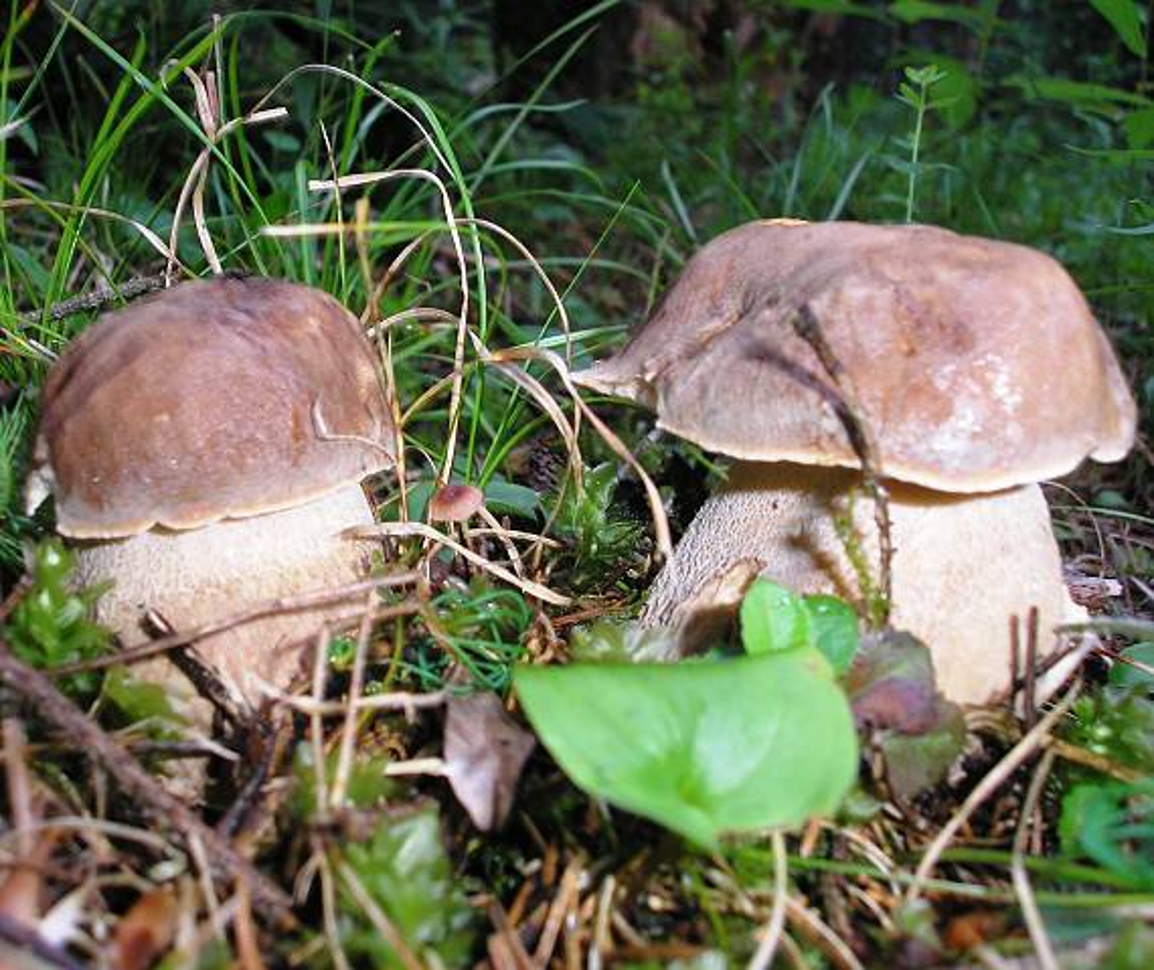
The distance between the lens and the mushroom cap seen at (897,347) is 27.3 cm.
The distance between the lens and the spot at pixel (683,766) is 23.5 cm.
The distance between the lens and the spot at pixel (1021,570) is 29.9 cm.
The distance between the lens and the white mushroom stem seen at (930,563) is 29.4 cm.
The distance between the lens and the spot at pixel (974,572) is 29.6 cm.
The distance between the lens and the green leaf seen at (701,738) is 23.8 cm.
